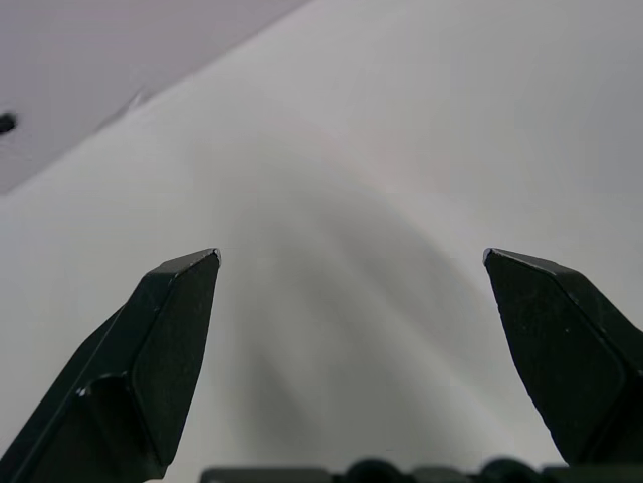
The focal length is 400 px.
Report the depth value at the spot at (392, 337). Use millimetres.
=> About 155 mm.
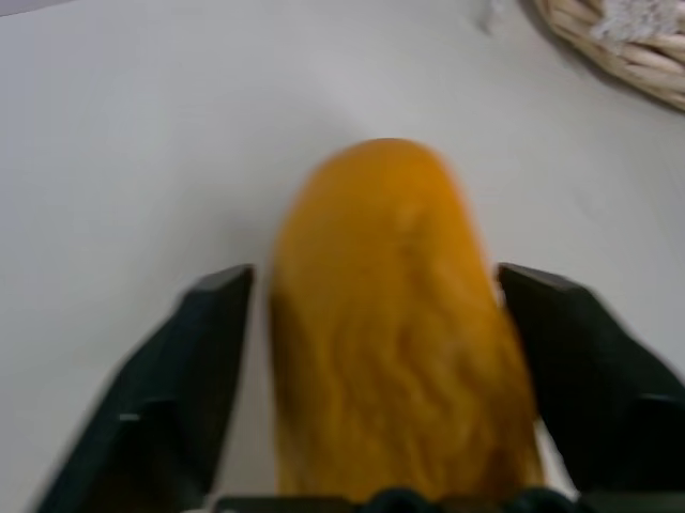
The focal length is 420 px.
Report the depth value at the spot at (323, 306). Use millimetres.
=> About 76 mm.
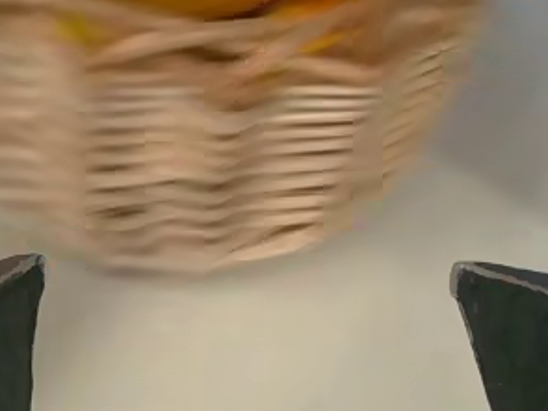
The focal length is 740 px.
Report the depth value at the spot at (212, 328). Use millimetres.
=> About 227 mm.
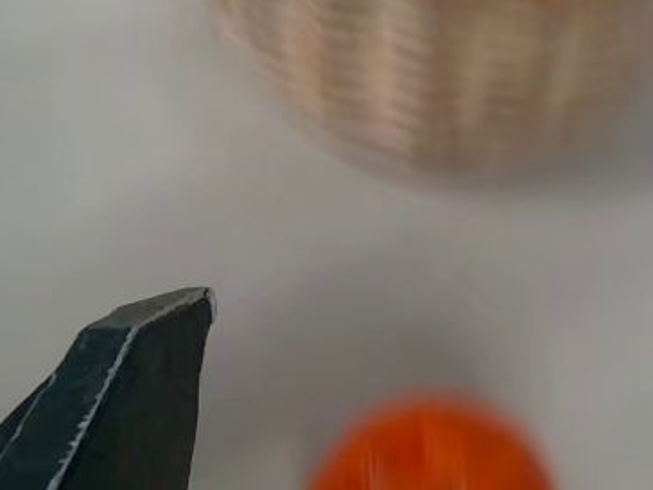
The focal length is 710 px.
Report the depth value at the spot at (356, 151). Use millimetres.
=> About 274 mm.
